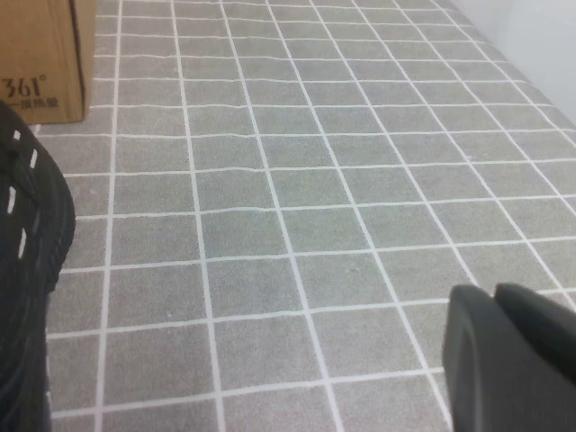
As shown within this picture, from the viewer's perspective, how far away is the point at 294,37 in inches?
19.74

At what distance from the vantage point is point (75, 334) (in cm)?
24.4

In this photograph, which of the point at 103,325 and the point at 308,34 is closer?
the point at 103,325

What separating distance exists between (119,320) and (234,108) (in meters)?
0.200

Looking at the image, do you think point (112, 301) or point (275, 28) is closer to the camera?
point (112, 301)

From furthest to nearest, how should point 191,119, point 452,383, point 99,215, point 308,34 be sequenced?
point 308,34
point 191,119
point 99,215
point 452,383

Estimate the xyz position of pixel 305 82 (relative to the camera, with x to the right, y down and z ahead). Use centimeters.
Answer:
(2.1, -11.4, 44.1)

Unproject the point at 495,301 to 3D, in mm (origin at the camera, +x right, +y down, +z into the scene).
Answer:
(40, 15, 102)

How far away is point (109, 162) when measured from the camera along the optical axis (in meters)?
0.335

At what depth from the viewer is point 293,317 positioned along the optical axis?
0.868 feet

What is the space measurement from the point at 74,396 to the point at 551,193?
0.315 meters

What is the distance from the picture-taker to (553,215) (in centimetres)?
35.0

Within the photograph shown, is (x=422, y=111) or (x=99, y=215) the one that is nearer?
(x=99, y=215)

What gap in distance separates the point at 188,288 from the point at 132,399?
0.205 ft

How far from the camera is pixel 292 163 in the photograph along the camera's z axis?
0.358 meters

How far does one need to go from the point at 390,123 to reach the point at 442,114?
49mm

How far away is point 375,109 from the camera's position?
42.2 centimetres

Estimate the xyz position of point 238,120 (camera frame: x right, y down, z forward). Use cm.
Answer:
(-3.0, -7.3, 38.8)

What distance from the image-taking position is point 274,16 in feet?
1.736

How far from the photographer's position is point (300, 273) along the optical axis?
0.939 feet

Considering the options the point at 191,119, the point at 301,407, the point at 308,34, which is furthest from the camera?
the point at 308,34

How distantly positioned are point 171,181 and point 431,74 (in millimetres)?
269

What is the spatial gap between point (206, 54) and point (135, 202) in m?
0.195
